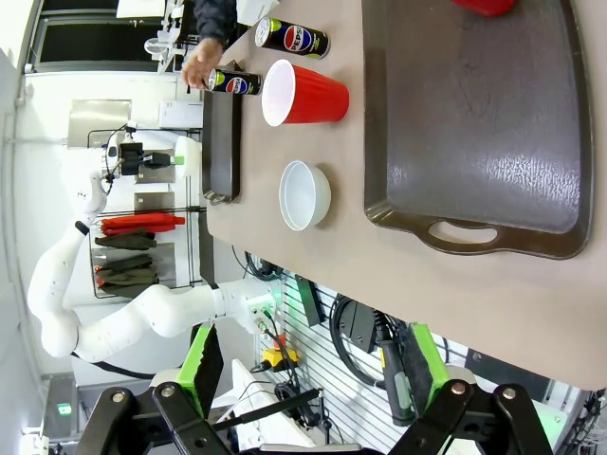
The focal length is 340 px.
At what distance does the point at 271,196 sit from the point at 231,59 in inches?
18.34

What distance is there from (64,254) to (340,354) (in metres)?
0.77

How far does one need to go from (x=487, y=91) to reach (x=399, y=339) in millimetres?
458

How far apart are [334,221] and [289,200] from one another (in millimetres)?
95

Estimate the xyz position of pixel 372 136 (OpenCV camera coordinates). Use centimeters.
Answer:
(8.3, -12.9, 43.0)

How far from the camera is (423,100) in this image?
372mm

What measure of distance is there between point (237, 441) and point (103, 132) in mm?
3158

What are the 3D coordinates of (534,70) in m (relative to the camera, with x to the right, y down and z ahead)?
(0.215, -0.156, 0.250)

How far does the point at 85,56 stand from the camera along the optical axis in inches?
102.70

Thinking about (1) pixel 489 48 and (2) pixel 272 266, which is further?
(2) pixel 272 266

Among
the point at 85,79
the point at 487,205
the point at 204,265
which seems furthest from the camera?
the point at 204,265

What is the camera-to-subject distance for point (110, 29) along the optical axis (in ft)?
8.71

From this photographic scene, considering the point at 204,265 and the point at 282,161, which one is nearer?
the point at 282,161

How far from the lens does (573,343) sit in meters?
0.24

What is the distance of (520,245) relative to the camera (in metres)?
0.27

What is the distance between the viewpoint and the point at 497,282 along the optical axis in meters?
0.32

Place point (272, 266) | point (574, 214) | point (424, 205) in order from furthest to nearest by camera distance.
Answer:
point (272, 266) > point (424, 205) > point (574, 214)

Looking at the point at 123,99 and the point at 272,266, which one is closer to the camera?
the point at 272,266

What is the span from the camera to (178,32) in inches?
83.07

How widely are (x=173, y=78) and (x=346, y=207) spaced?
11.782 feet

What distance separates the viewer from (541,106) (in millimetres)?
253

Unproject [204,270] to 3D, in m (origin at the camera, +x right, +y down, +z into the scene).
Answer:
(-1.330, 0.456, 4.269)

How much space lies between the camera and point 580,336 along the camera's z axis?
0.24 meters
